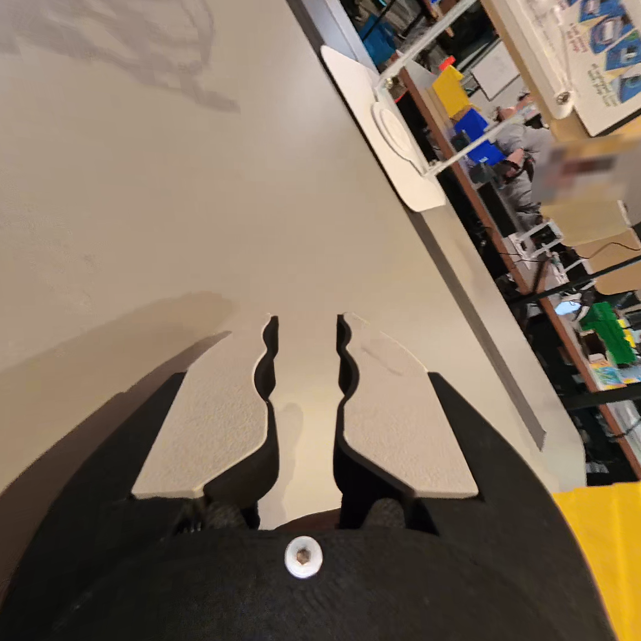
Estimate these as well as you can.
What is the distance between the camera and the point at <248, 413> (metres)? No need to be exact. 0.08 m
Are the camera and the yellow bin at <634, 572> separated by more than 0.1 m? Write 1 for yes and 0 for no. 1
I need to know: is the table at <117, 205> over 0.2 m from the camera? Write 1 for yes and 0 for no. 0
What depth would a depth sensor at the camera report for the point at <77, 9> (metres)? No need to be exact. 0.18 m
